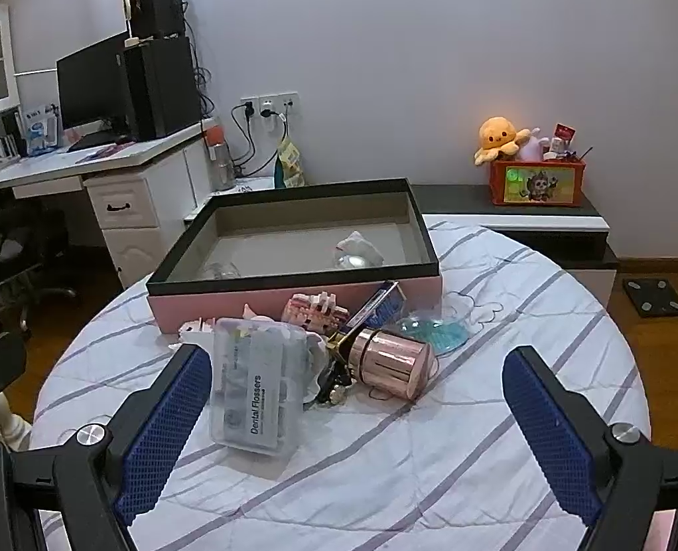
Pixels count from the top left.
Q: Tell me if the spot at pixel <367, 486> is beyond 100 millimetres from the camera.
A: yes
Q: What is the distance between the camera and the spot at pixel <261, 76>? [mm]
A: around 1454 millimetres
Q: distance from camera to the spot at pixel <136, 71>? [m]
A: around 1.194 metres
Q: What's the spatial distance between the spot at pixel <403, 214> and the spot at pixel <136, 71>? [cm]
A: around 121.5 centimetres
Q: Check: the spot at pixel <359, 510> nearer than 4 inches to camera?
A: no
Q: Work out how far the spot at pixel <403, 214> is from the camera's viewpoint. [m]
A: around 0.549 metres
